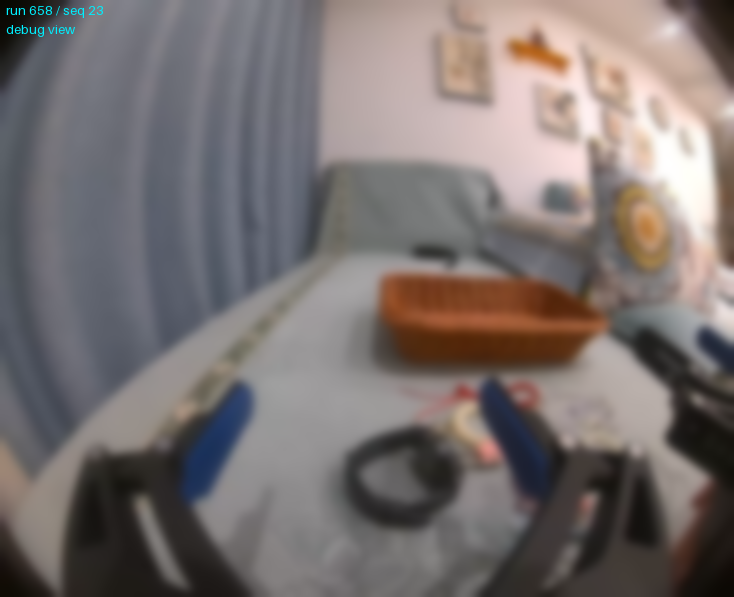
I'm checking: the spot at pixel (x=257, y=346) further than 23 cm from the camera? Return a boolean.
True
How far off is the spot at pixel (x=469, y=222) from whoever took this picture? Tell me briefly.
118.0 cm from the camera.
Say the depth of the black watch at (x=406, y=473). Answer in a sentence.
The camera is 16.6 cm from the black watch at (x=406, y=473).
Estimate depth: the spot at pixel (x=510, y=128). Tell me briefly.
Somewhere near 117.4 cm.
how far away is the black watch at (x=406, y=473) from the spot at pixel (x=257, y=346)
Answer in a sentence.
My estimate is 25.5 cm.
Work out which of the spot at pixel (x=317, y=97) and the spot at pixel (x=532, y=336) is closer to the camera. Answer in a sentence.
The spot at pixel (x=532, y=336) is closest.
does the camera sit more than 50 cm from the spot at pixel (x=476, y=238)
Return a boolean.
True
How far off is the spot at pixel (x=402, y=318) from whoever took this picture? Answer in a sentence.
The depth is 26.8 cm.
